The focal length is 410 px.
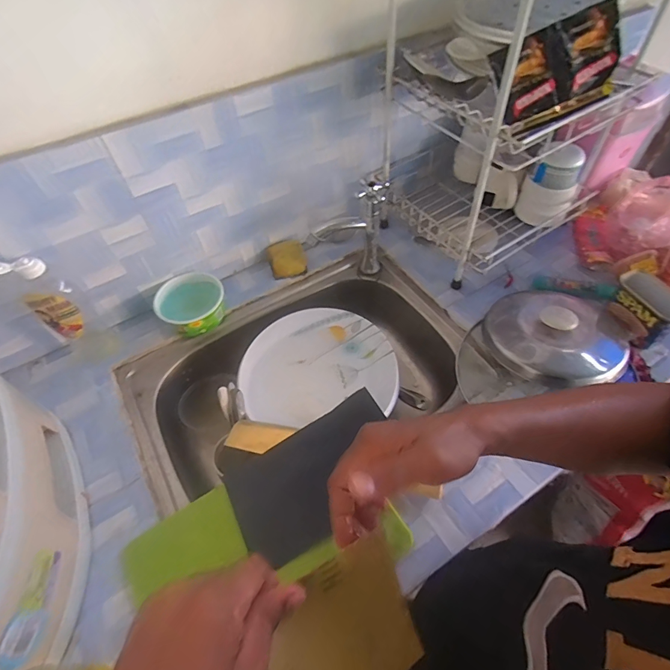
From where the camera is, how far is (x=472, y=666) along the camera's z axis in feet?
1.778

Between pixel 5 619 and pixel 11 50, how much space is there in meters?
0.583

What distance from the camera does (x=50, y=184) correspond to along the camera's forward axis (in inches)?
21.19

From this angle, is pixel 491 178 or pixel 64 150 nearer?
pixel 64 150

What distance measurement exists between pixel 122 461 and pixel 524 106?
0.748m

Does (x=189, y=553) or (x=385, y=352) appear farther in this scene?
(x=385, y=352)

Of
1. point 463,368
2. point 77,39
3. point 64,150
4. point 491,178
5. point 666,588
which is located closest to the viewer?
point 666,588

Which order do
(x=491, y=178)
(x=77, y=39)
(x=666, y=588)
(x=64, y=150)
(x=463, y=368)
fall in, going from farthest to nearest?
(x=491, y=178) > (x=463, y=368) > (x=64, y=150) > (x=77, y=39) > (x=666, y=588)

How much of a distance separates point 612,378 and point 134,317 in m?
0.780

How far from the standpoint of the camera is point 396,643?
307 mm

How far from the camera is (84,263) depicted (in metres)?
0.627

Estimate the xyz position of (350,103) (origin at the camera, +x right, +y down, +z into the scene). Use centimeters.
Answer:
(2.7, -38.9, 68.0)

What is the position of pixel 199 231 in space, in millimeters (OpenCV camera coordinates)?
(-227, -174, 693)

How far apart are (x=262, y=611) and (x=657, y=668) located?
20.7 cm

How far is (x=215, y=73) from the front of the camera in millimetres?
549

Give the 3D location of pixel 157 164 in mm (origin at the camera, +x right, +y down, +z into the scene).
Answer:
(-250, -241, 584)

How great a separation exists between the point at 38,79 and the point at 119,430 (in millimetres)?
456

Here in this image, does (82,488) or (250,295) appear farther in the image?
(250,295)

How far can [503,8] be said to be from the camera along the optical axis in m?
0.596

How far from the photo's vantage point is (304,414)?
2.030ft

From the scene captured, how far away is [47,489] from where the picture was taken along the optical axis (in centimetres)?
48.4

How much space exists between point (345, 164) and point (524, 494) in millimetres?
618

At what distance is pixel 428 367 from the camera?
0.796m
